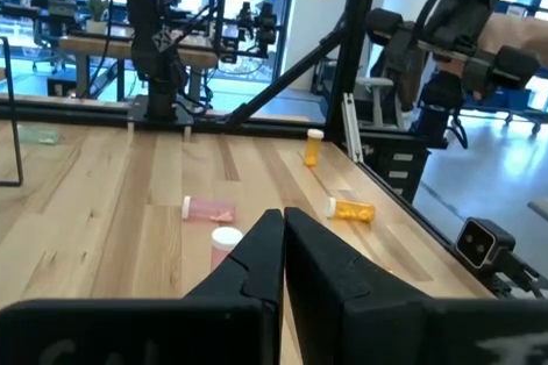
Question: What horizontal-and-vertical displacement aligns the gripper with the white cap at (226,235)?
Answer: left: 2.9 centimetres, then down: 11.6 centimetres

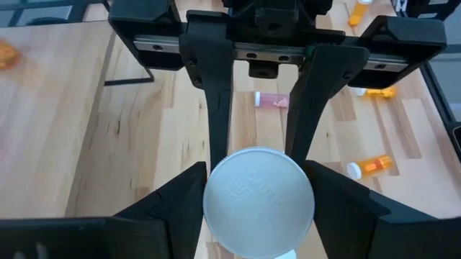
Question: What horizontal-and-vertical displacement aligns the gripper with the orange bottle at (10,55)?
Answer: left: 31.0 centimetres, then up: 4.6 centimetres

